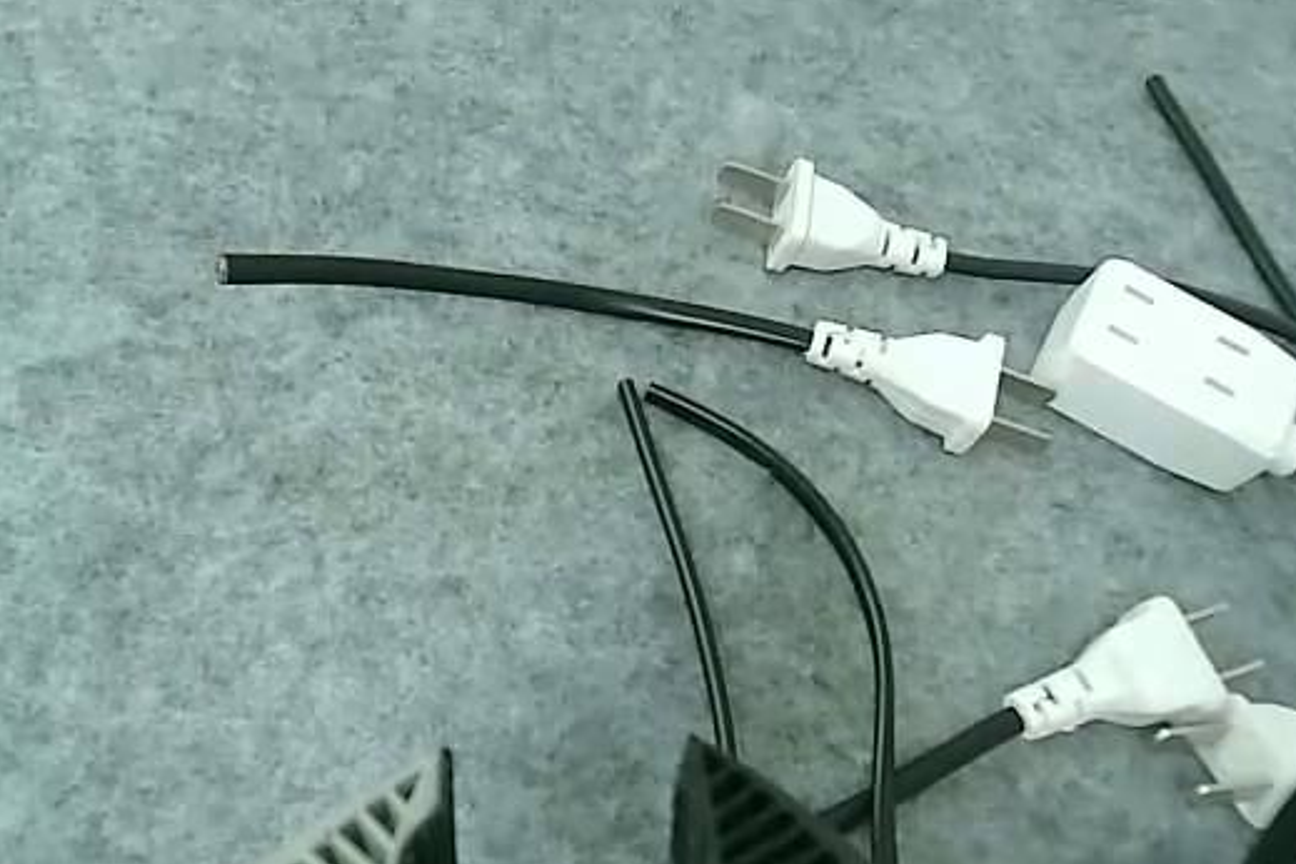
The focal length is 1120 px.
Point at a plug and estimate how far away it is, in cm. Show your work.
Location: (810, 220)
Edge pixels: (829, 270), (832, 180)
Size in pixels = √((832 - 829)² + (270 - 180)²) = 90 px
Actual size ≈ 1.9 cm
Distance = focal length · actual size / size in pixels = 1120 · 1.9 / 90 = 23.6 cm
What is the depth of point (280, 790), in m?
0.192
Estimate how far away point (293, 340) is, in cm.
22.7
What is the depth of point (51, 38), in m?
0.248
